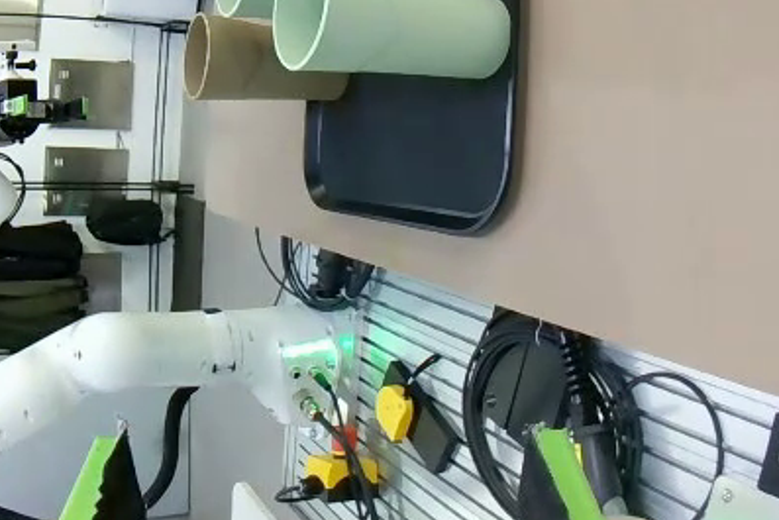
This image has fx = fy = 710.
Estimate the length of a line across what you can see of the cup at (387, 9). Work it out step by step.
Real span ≈ 17.1 cm
Endpoints: (275, 4), (509, 15)
Span in the image = √((509 − 275)² + (15 − 4)²) = 234 px
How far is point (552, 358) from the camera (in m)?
0.634
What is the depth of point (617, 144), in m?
0.411
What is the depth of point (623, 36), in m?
0.400
